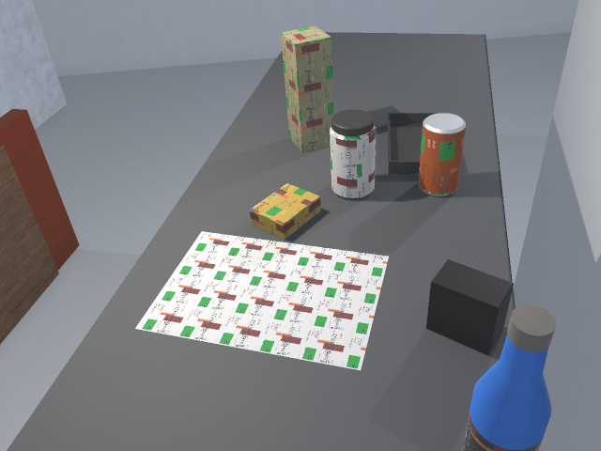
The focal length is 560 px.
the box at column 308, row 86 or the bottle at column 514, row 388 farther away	the box
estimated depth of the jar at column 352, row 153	873 mm
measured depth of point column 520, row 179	2603 mm
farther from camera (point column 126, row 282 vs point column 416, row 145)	point column 416, row 145
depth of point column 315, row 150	1069 mm
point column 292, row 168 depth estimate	1022 mm
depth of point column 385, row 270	786 mm
